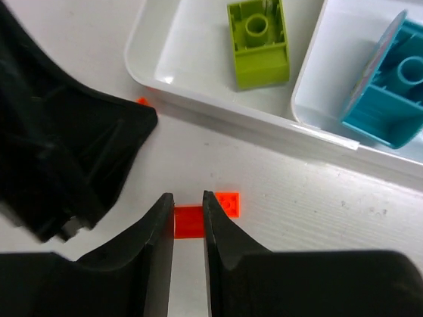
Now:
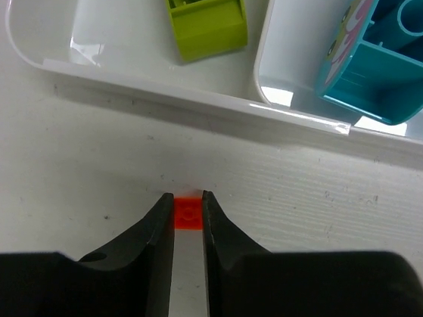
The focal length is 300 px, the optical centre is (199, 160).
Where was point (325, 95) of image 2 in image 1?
[343, 122]
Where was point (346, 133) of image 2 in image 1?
[355, 149]
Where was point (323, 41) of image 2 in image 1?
[349, 83]
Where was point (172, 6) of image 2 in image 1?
[236, 49]
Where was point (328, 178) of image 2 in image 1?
[345, 191]
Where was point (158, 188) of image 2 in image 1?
[206, 184]
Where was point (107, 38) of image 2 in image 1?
[183, 67]
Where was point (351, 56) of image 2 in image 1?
[362, 94]
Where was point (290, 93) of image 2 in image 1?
[319, 119]
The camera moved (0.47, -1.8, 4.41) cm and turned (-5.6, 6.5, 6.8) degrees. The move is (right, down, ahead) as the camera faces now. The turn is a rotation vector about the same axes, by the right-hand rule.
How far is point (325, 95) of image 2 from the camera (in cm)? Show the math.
Same point in image 1: (343, 122)
Lens distortion: small
With the camera's turn undone = (343, 122) rotated by (5.6, -6.5, -6.8) degrees = (299, 80)
Disparity in x = 299 - 325 = -26 px
Pixels from centre = 299 - 199 = 100 px
Depth = (focal length * move right - pixels from centre * move ahead) / disparity = (300 * 0.47 - 100 * 4.41) / (-26) = (141 - 441) / (-26) = -300 / (-26) = 11.5 cm
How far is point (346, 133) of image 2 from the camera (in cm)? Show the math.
Same point in image 1: (355, 149)
Lens distortion: small
With the camera's turn undone = (355, 149) rotated by (5.6, -6.5, -6.8) degrees = (312, 105)
Disparity in x = 312 - 346 = -34 px
Pixels from centre = 312 - 199 = 113 px
Depth = (focal length * move right - pixels from centre * move ahead) / disparity = (300 * 0.47 - 113 * 4.41) / (-34) = (141 - 498.33) / (-34) = -357.33 / (-34) = 10.5 cm
